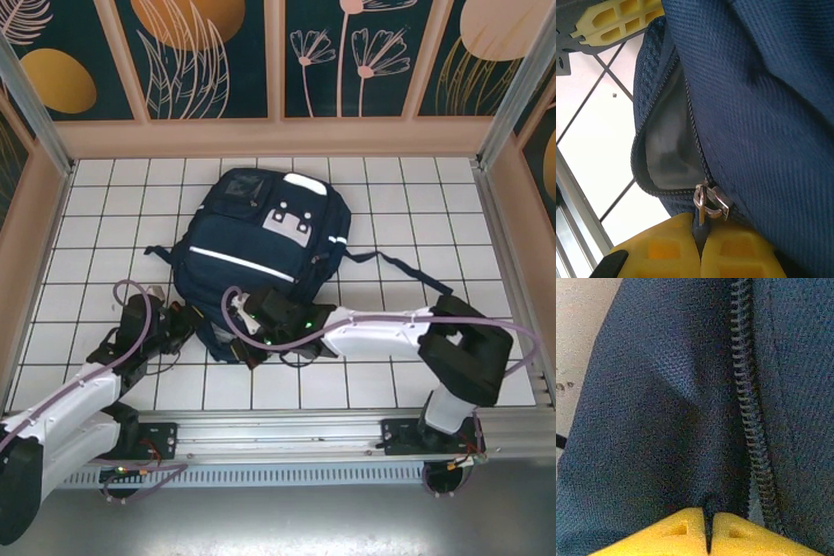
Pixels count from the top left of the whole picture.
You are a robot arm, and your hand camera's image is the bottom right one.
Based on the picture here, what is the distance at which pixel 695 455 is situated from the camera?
9.9cm

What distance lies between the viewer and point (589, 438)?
109 millimetres

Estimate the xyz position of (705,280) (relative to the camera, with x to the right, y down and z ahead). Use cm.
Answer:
(0.3, -3.3, 8.9)

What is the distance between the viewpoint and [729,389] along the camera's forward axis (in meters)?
0.094

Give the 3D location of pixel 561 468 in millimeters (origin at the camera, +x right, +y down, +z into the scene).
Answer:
(-41, 16, 117)

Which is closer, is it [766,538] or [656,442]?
[766,538]

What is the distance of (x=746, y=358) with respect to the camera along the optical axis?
0.283 ft

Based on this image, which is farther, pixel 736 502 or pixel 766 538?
pixel 736 502

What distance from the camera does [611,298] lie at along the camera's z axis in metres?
0.133

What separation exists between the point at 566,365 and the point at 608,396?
2.8cm

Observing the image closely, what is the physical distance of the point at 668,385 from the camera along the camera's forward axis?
9.8cm

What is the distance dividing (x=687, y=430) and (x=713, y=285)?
37 mm

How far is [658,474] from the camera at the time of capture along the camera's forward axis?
10.4 centimetres

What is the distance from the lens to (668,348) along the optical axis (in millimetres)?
96

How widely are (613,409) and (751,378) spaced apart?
0.131ft

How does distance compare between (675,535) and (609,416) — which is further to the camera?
(609,416)

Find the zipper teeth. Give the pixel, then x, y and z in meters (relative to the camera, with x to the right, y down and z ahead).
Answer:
[747, 404], at (0.013, -0.003, 0.089)

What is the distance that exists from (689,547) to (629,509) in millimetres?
37
